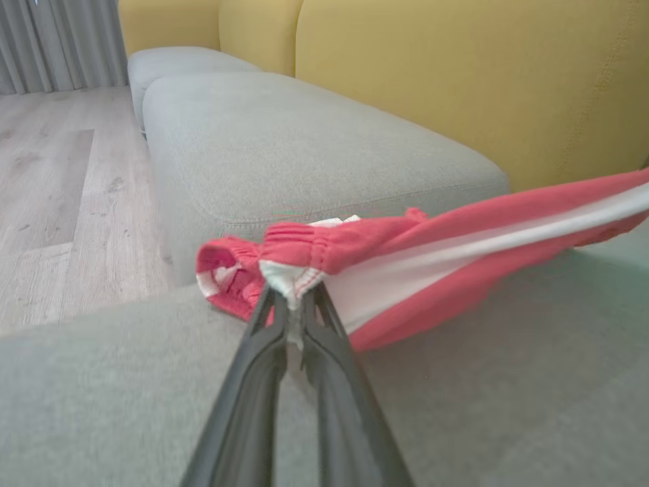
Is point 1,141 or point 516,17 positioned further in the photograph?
point 1,141

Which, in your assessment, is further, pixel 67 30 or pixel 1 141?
pixel 67 30

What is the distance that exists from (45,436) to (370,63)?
3.448ft

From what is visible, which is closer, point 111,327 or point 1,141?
point 111,327

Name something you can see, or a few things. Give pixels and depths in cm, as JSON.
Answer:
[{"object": "yellow padded backrest", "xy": [468, 67], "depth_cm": 70.0}]

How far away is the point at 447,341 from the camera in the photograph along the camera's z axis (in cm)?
20.4

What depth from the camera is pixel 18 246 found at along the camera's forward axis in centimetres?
82.7

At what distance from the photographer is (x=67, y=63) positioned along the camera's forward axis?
2474 mm

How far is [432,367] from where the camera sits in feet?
0.611

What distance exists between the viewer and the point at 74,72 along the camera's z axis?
2.528 meters

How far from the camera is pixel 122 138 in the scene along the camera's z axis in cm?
160.6

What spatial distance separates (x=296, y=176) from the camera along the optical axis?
0.467 m

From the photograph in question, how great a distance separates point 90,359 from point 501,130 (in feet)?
2.402

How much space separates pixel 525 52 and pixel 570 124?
0.148 metres

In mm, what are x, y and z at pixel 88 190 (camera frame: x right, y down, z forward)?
(-859, -196, 1129)

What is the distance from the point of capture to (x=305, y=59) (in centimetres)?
128.5

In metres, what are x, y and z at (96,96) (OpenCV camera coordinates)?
(-1.717, -1.117, 2.355)

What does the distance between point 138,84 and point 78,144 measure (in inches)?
19.47
